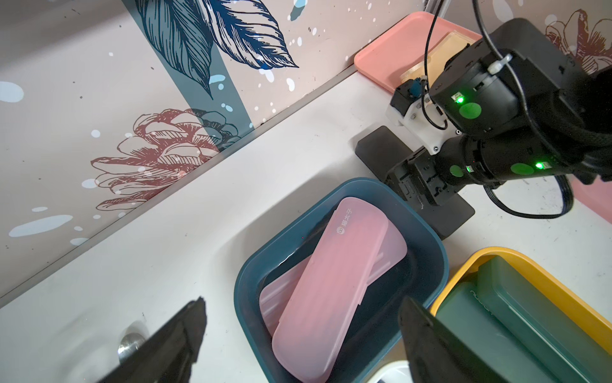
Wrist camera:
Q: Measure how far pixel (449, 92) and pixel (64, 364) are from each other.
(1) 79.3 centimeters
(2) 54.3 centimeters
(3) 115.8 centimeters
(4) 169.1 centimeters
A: (2) 54.3 centimeters
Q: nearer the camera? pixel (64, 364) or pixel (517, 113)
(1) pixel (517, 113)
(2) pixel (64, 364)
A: (1) pixel (517, 113)
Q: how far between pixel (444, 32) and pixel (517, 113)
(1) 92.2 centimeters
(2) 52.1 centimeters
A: (2) 52.1 centimeters
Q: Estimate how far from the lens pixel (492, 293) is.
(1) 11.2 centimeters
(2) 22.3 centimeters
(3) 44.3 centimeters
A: (2) 22.3 centimeters
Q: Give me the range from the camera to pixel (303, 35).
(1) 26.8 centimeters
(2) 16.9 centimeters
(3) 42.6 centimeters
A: (3) 42.6 centimeters
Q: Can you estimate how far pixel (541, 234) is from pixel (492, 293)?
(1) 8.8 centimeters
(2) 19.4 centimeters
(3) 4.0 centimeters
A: (2) 19.4 centimeters
